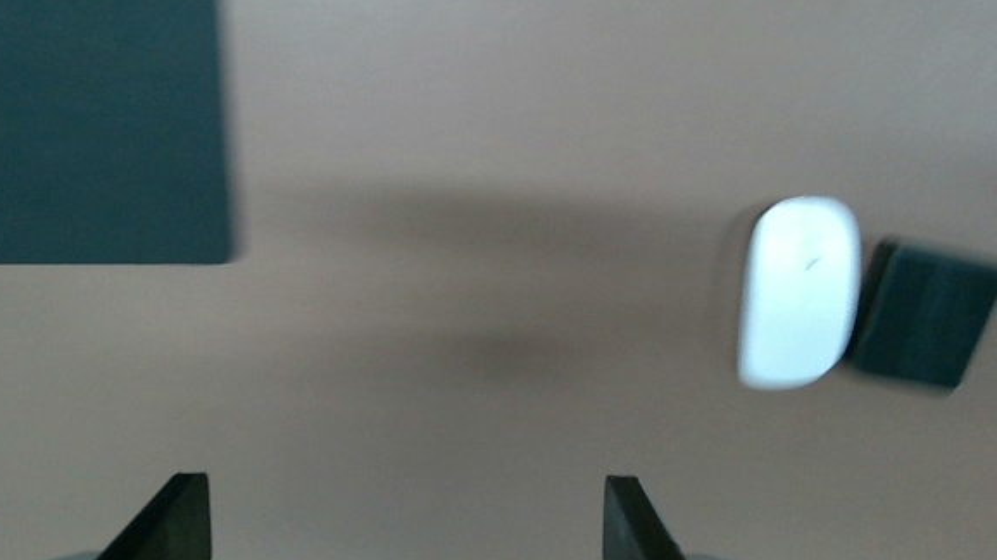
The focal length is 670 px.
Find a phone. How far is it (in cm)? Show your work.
Location: (925, 319)
Edge pixels: (908, 382), (940, 249)
Size in the image = sqrt((940 - 908)^2 + (382 - 249)^2) = 137 px
Actual size ≈ 8.5 cm
Distance = focal length * actual size / size in the image = 670 * 8.5 / 137 = 41.6 cm
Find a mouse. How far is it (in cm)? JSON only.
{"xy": [801, 292], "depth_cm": 38.1}
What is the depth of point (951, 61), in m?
0.37
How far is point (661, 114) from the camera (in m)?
0.37
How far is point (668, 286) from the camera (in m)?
0.39
